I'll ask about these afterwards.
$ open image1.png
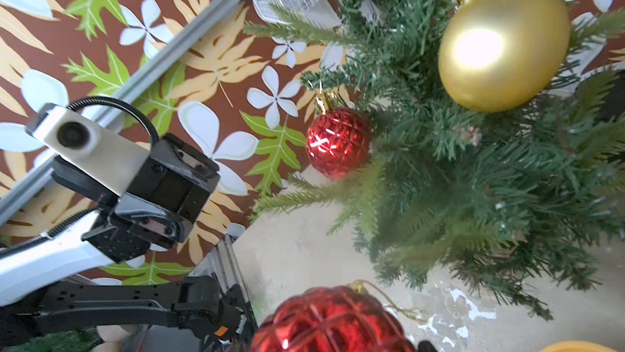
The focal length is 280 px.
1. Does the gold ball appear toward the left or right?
right
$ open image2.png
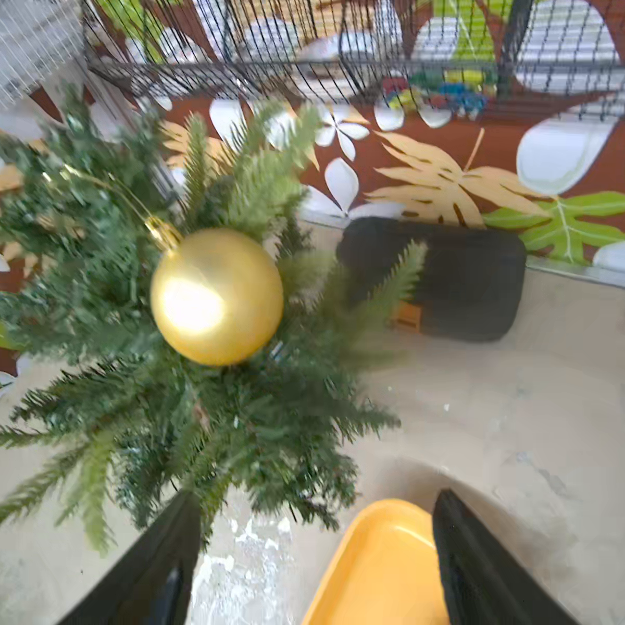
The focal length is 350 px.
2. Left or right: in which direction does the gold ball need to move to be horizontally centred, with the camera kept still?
right
